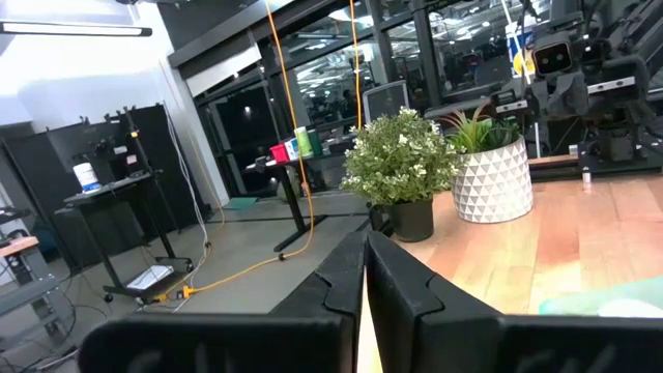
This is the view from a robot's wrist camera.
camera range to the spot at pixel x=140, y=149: 291.8 centimetres
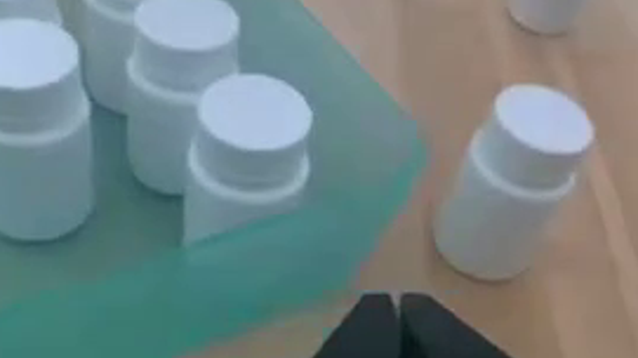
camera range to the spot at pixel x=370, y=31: 41.2 centimetres
